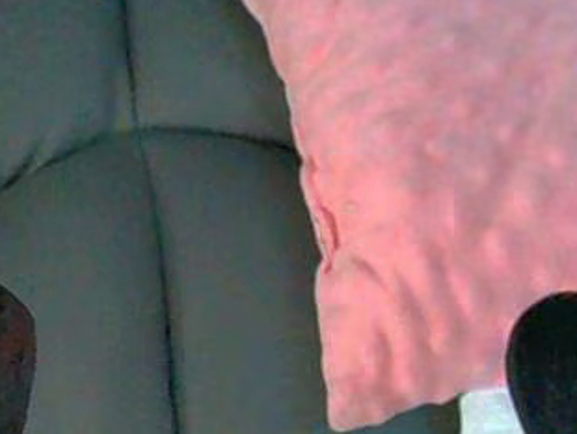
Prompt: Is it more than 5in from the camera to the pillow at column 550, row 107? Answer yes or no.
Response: Yes

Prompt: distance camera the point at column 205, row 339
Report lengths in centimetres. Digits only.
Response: 33.8

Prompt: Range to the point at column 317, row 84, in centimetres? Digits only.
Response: 34.0

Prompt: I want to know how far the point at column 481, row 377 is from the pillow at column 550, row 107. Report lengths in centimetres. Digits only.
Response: 11.0

